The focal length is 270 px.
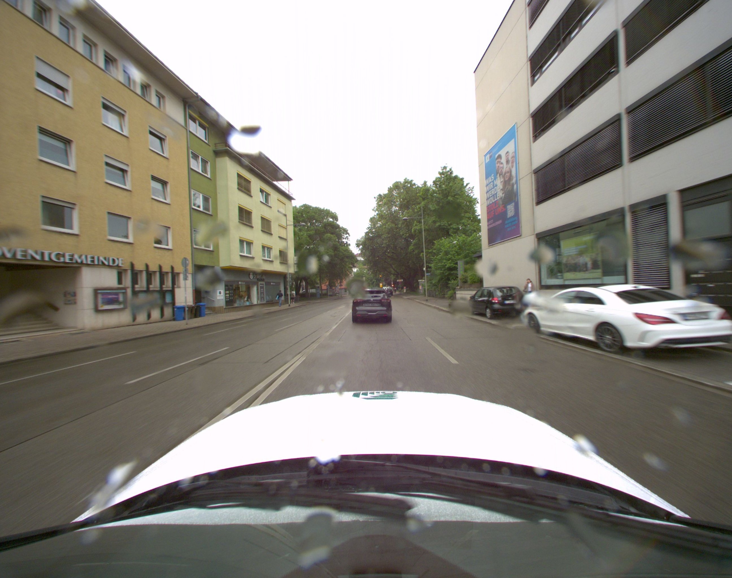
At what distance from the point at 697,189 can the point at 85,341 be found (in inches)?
842

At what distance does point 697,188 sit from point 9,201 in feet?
78.2

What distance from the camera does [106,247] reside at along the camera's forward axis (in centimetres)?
1395

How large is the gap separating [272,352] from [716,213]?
12732 mm

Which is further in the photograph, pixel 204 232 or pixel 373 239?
pixel 373 239

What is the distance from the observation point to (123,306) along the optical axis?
48.0 ft

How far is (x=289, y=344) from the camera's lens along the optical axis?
7573 millimetres

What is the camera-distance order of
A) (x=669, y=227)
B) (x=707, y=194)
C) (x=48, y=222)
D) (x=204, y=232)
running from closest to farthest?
(x=707, y=194), (x=669, y=227), (x=48, y=222), (x=204, y=232)

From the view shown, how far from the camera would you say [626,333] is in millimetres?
5495

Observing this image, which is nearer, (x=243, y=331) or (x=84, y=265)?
(x=243, y=331)

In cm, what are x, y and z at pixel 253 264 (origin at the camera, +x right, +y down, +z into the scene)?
(-1090, -213, 2531)

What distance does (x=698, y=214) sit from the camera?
8.15 m

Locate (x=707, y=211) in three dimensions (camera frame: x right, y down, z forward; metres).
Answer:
(9.75, -2.16, 7.94)

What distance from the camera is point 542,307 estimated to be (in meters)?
8.04

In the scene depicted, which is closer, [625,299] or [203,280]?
[625,299]

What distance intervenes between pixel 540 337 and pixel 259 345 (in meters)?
8.12

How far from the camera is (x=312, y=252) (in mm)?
47439

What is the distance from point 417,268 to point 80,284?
2255 inches

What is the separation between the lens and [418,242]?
44573 mm

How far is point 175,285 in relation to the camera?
18.3 meters

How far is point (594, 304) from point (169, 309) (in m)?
21.2

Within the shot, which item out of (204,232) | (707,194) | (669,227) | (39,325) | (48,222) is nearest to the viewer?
(707,194)

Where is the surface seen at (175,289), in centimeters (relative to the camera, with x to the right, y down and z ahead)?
(-1287, 14, 1799)
